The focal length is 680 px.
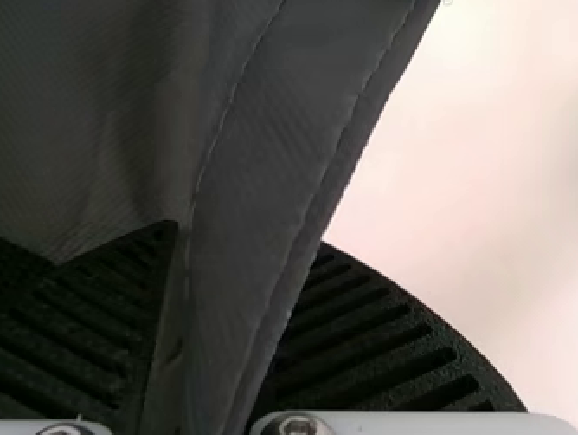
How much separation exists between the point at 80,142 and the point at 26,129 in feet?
0.06

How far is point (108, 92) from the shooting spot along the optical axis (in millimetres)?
227

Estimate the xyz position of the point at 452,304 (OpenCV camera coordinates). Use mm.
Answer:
(99, 52, 419)

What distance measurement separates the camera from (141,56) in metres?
0.23

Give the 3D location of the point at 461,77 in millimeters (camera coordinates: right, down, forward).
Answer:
(112, -92, 441)

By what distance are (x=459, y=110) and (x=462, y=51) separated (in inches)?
1.63

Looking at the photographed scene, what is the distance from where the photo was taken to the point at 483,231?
0.44 metres

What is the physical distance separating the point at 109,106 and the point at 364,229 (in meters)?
0.20

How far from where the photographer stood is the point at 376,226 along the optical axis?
0.39m

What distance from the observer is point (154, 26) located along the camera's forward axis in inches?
9.08

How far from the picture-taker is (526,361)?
449mm

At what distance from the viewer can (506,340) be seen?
441 millimetres

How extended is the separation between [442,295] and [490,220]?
0.07m

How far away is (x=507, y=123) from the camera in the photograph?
459mm

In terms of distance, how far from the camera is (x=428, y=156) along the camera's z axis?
16.48 inches

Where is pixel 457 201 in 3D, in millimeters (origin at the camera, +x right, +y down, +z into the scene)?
(106, -10, 428)
